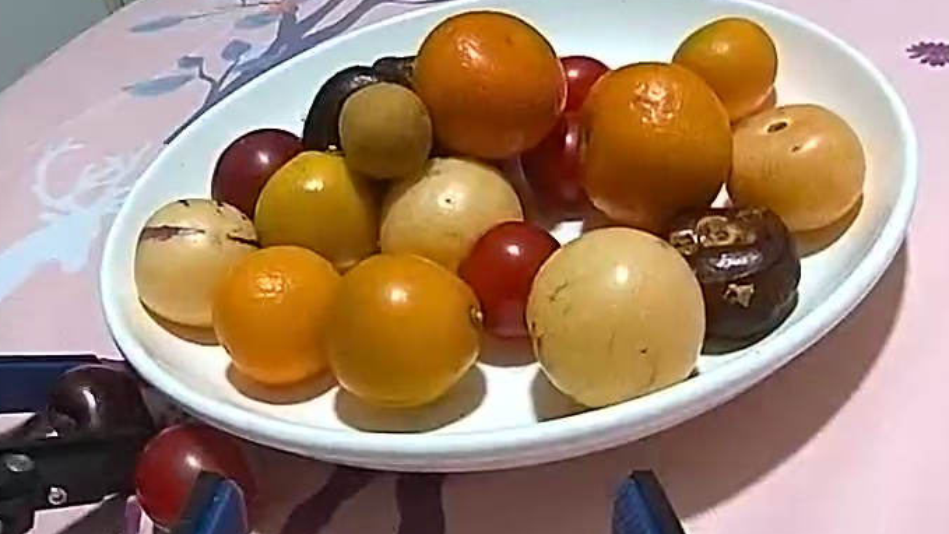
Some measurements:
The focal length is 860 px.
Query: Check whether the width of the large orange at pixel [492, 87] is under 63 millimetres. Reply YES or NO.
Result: YES
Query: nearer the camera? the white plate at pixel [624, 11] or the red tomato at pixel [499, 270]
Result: the red tomato
